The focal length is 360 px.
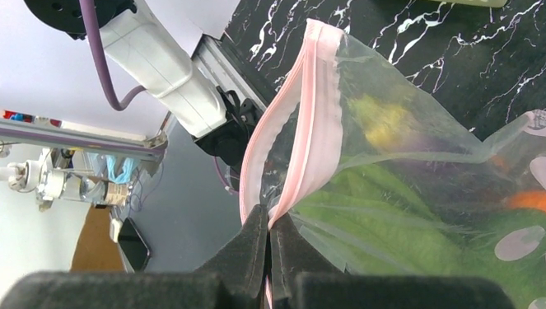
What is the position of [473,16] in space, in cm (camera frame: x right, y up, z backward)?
(22.0, 15.1, -39.0)

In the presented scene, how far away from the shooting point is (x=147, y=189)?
0.868m

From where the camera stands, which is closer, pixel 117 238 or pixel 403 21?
pixel 403 21

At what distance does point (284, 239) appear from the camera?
0.335 ft

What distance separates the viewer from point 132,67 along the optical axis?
1.167ft

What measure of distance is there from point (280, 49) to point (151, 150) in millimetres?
413

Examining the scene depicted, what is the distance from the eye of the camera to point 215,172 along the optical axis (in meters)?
0.683

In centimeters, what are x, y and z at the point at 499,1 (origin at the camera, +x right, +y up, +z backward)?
(23.0, 15.5, -36.2)

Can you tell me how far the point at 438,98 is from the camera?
405mm

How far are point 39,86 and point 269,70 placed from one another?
440 millimetres

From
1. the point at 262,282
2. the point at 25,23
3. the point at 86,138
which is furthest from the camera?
the point at 86,138

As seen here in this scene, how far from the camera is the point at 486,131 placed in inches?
14.40

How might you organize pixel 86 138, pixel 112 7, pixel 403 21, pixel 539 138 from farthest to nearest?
1. pixel 86 138
2. pixel 403 21
3. pixel 539 138
4. pixel 112 7

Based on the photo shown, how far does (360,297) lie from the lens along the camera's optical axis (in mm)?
33

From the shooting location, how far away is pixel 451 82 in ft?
1.305

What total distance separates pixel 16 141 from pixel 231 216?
42.9cm

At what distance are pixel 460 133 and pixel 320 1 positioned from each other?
0.309 metres

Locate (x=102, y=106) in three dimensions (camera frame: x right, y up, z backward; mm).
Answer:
(-365, 102, -766)

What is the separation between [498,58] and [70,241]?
2.639m

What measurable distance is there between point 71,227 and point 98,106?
2044 millimetres

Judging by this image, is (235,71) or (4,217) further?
(4,217)

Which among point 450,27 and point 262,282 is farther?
point 450,27

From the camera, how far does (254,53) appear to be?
65.1 centimetres
